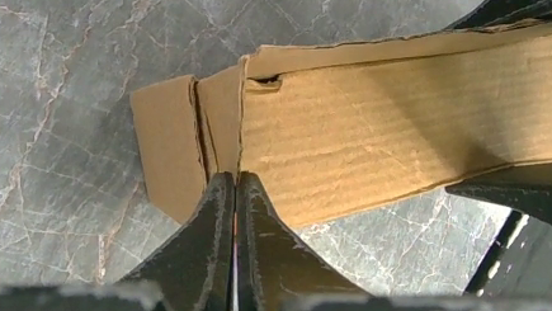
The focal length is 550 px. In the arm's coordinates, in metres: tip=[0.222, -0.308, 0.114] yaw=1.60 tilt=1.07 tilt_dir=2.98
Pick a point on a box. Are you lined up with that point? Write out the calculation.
Box: at (363, 122)
Where the gripper would land if it went straight down: (180, 191)
Gap right in the picture ≈ 0.047 m
Gap up in the picture ≈ 0.020 m
Picture right, in the arm's axes = (cos(yaw), sin(yaw)) = (cos(1.60), sin(1.60)) = (-0.029, 1.000)
Picture up, in the arm's axes = (-sin(yaw), cos(yaw)) = (-1.000, -0.029)
Move = gap right * picture right + gap up * picture up = 0.047 * (-0.029, 1.000) + 0.020 * (-1.000, -0.029) = (-0.021, 0.046) m
Goal = tip + move = (0.222, -0.308) + (-0.021, 0.046) = (0.201, -0.262) m
Distance to move = sqrt((-0.021)^2 + 0.046^2) = 0.051 m
Lined up (within 0.02 m)? 0.051 >= 0.02, so no
